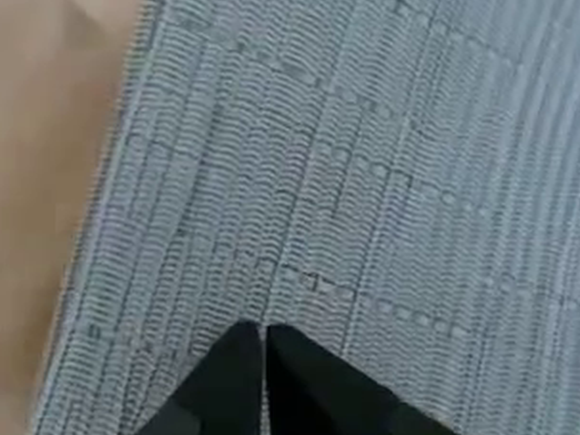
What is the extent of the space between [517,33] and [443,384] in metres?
0.080

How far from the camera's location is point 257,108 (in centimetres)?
12.5

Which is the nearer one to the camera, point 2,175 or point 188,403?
point 188,403

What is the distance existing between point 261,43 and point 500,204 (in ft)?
0.214

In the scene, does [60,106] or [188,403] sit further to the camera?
[60,106]

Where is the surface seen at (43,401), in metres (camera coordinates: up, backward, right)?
(-0.035, -0.112, -0.047)

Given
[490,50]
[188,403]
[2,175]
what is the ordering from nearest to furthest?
[188,403] < [2,175] < [490,50]

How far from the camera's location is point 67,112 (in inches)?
4.42

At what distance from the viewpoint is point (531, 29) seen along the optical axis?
0.148 metres

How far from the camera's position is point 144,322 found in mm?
118

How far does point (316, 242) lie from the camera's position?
0.130m

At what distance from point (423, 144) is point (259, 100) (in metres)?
0.038

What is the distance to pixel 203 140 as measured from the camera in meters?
0.122

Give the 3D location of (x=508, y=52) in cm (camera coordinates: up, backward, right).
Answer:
(3.6, -14.6, 4.8)

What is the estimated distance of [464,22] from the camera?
5.57 inches

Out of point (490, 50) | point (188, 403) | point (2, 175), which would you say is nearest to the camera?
point (188, 403)

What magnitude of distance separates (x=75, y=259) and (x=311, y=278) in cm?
4.8

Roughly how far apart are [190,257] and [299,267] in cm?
2.3

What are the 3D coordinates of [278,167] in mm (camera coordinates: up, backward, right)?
(10, -127, -3)

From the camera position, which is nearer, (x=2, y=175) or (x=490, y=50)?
(x=2, y=175)

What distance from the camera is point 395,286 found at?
13.7 centimetres

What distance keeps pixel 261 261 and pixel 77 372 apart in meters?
0.042

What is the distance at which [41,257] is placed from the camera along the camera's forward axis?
4.42 inches
